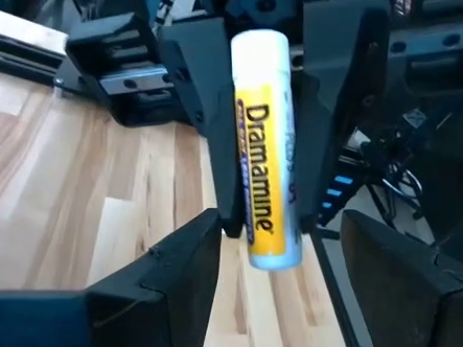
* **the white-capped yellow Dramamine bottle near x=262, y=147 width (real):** 1.7cm
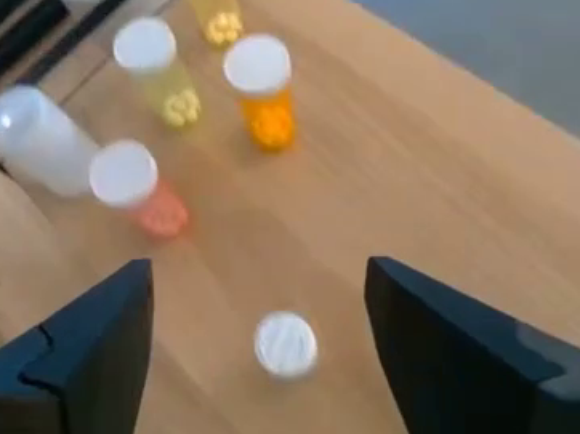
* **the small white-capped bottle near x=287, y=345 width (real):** 1.9cm
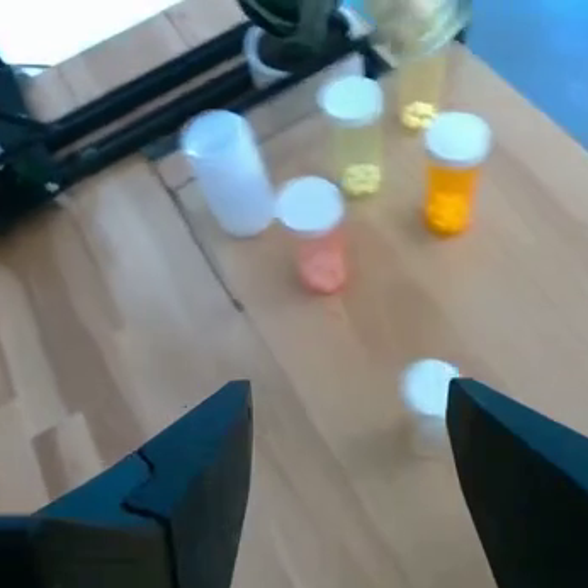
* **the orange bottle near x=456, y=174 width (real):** 2.2cm
